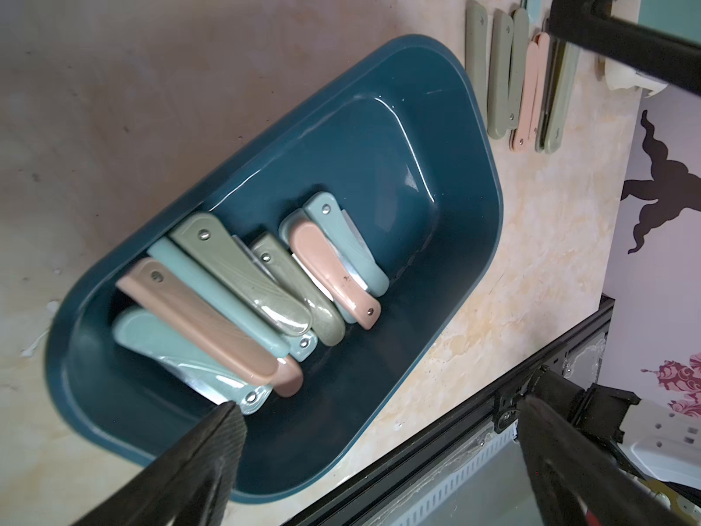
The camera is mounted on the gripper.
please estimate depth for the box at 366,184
The camera is 9 inches from the box at 366,184.

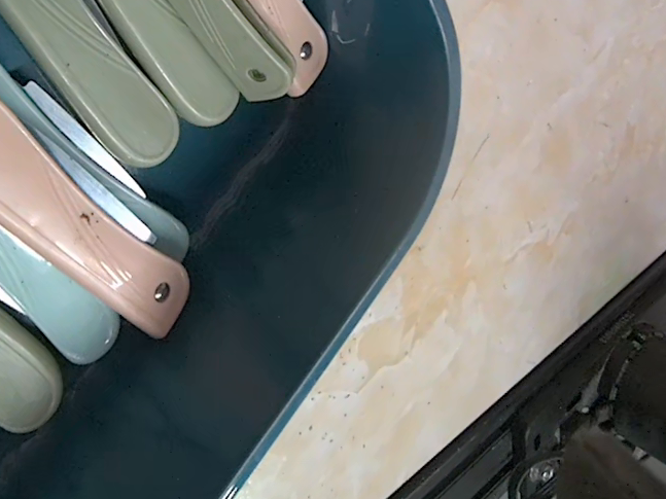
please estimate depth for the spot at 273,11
The camera is 8 inches from the spot at 273,11.

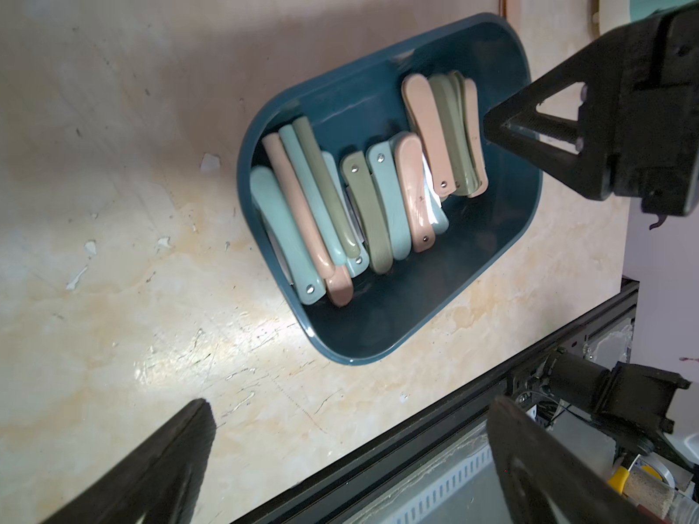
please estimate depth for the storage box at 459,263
The camera is 10 inches from the storage box at 459,263.

